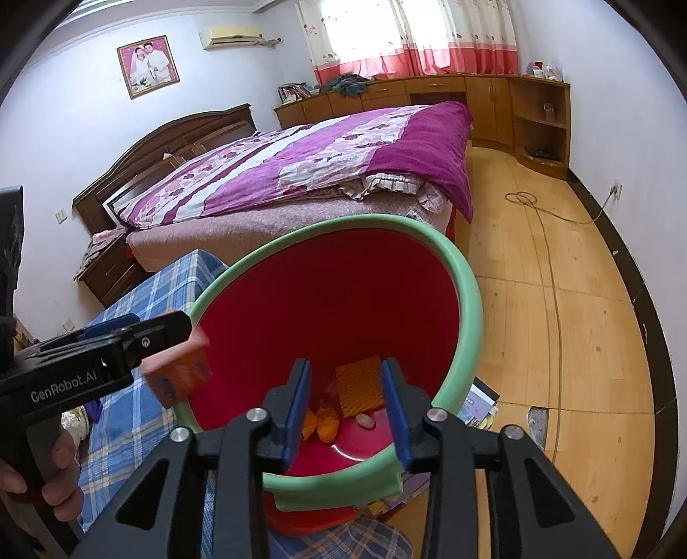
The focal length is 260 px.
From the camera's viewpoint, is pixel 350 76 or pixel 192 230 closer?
pixel 192 230

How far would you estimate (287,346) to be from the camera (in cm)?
33.1

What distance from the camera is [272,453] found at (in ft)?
0.213

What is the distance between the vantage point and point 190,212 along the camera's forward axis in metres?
0.959

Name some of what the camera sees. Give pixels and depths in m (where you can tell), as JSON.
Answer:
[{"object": "blurred orange box", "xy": [180, 370], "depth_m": 0.140}, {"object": "small clear wrapper", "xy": [365, 421]}, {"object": "orange wrapper", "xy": [324, 424], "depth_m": 0.350}, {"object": "cable", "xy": [554, 301]}]

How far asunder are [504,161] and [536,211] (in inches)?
37.07

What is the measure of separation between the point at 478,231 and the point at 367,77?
2553mm

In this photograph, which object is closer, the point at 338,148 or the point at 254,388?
the point at 254,388

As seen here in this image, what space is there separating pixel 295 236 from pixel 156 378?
0.194m

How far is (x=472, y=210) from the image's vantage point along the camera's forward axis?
20.83 inches

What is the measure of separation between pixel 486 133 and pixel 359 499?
2.830m

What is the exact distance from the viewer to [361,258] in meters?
0.269

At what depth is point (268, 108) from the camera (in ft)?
8.481

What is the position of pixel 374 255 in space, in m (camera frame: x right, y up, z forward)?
(0.029, 0.043, 0.259)

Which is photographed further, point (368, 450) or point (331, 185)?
point (331, 185)

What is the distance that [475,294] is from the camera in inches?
5.66

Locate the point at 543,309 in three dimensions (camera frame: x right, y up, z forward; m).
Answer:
(0.709, -0.039, 0.743)

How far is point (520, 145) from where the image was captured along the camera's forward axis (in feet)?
5.424
